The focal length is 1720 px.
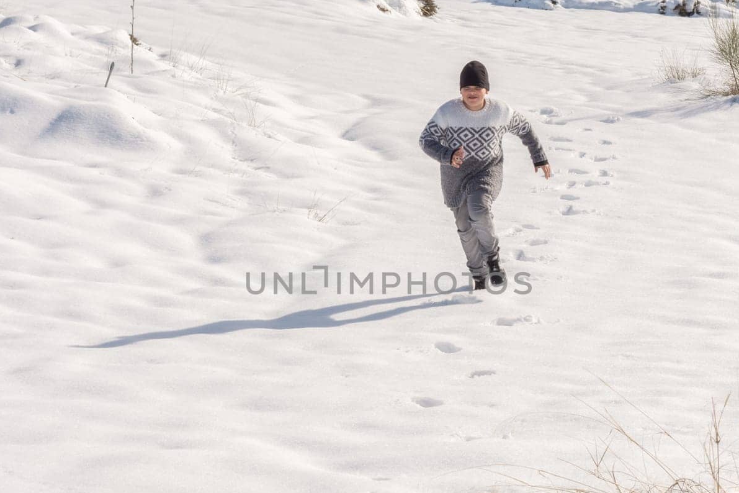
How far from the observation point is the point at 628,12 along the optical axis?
1141 inches

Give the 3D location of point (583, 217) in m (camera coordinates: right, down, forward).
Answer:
(1.49, -0.21, 12.02)

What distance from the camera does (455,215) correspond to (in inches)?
393

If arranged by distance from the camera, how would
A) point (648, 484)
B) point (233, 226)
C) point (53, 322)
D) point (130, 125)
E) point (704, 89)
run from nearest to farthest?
point (648, 484), point (53, 322), point (233, 226), point (130, 125), point (704, 89)

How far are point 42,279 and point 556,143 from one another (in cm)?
743

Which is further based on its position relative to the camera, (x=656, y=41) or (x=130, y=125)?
(x=656, y=41)

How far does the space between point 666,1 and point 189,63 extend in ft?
43.6

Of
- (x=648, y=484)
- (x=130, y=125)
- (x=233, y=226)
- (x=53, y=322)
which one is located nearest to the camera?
(x=648, y=484)

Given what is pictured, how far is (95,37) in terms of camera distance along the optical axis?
17808 mm

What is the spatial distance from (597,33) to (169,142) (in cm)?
1295

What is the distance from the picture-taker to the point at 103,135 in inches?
520

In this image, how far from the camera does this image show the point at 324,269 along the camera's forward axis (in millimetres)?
10229

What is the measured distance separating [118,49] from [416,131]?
3311 mm

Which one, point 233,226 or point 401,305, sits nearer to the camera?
point 401,305

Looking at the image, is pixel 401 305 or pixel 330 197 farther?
pixel 330 197

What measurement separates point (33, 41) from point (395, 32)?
295 inches

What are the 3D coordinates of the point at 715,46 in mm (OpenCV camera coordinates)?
(4118, -2377, 20542)

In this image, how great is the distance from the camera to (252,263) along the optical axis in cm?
1024

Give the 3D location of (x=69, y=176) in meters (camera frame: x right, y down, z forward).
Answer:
(-2.06, -0.48, 11.88)

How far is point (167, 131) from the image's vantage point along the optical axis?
13920mm

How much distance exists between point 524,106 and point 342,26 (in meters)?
5.74

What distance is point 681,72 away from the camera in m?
19.6

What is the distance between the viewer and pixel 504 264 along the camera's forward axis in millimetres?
10531
